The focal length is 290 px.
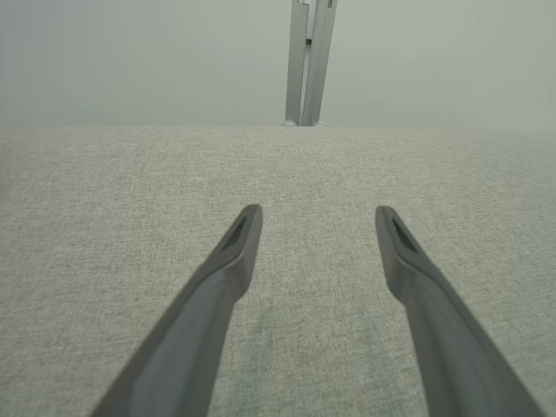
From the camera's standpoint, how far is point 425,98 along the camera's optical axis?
0.632 meters

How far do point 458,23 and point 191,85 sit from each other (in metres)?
0.561

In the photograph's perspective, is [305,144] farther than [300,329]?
Yes

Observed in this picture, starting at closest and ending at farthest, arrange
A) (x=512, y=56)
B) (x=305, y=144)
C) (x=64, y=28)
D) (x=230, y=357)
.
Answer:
1. (x=230, y=357)
2. (x=305, y=144)
3. (x=64, y=28)
4. (x=512, y=56)

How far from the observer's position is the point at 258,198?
0.672ft

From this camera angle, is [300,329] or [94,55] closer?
[300,329]

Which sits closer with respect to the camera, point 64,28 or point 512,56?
point 64,28

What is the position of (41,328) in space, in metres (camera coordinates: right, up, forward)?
(-0.103, -0.052, 0.132)

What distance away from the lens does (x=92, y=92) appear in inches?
21.51

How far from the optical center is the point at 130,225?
0.180 meters

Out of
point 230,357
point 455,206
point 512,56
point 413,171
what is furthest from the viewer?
point 512,56

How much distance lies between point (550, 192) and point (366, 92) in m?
0.447

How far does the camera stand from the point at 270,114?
0.621 m

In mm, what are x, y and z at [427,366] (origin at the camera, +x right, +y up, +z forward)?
(34, -36, 61)

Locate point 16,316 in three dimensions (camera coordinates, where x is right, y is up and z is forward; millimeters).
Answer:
(-117, -48, 136)

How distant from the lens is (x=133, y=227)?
17.9 centimetres

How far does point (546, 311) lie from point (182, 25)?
0.605m

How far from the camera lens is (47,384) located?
116 mm

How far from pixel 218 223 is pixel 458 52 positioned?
678 millimetres

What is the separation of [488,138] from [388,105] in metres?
0.319

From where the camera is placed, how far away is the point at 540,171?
0.268 m

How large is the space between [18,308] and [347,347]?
0.152 meters

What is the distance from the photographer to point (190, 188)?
8.30 inches
